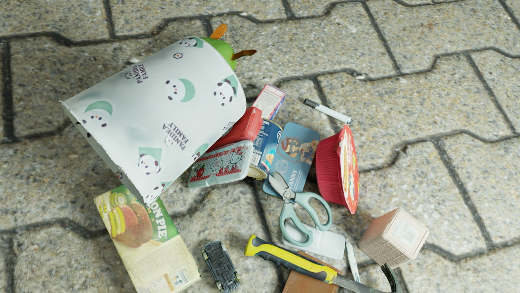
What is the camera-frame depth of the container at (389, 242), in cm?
77.7
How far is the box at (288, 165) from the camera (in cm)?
82.9
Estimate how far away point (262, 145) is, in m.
0.75
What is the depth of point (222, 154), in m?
0.76
